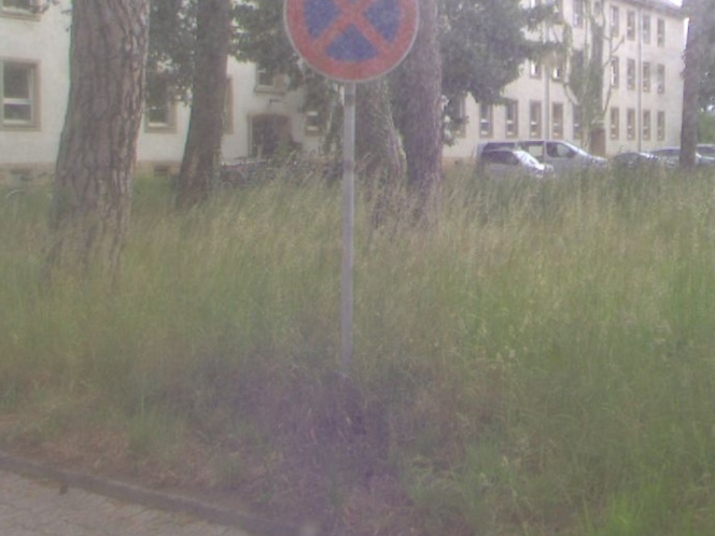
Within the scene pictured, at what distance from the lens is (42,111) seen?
35.6 meters

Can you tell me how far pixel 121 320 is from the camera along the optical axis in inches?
240

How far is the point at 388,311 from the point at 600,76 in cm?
6793

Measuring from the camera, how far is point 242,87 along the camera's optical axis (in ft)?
140

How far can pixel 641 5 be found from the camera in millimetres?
74694

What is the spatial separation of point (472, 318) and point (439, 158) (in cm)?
816

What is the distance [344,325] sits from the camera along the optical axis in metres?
6.19

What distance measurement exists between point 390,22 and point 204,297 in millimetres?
2167

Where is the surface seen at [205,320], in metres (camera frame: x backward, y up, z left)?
(-5.68, -0.25, 0.78)

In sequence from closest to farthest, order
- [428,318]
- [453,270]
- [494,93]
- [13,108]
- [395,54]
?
[395,54], [428,318], [453,270], [494,93], [13,108]

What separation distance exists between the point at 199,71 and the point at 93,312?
356 inches

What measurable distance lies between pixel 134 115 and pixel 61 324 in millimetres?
2098

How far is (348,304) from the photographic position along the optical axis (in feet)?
19.8

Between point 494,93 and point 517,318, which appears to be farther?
point 494,93

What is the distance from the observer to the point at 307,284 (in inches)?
210

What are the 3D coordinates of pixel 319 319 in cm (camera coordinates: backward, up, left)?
(-575, -25, 19)

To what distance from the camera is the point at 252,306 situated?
5718 mm

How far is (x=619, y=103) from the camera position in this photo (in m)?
72.7

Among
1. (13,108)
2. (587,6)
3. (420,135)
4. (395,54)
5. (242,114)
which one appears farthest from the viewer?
(587,6)

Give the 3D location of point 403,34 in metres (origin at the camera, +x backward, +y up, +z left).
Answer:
(-4.63, 0.99, -0.21)

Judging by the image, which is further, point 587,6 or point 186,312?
point 587,6

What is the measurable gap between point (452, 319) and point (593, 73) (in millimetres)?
66386
